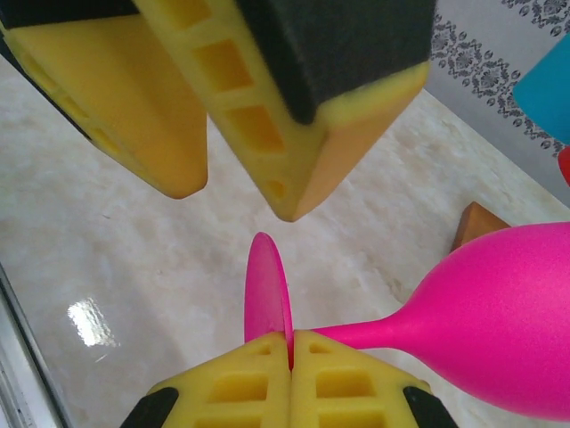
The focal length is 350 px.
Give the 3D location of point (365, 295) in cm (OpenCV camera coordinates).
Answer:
(7.6, 7.4, 33.2)

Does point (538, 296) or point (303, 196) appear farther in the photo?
point (538, 296)

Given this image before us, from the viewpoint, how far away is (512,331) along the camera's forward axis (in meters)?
0.115

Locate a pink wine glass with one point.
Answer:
[512,312]

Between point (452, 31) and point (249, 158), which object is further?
point (452, 31)

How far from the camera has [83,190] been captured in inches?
11.78

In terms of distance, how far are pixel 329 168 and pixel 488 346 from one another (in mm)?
96

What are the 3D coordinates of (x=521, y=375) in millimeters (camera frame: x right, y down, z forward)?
(79, 53, 115)

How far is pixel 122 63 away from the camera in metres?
0.100

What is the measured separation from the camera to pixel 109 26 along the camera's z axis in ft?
0.316

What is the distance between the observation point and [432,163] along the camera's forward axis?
519 millimetres

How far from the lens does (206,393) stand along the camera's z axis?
64 mm

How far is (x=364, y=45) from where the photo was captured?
4.9cm

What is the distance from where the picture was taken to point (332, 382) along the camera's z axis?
0.236ft

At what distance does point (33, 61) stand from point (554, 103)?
0.981ft

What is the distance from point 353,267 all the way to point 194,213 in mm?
162

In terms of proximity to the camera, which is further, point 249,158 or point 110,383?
point 110,383

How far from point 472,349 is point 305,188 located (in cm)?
9.6
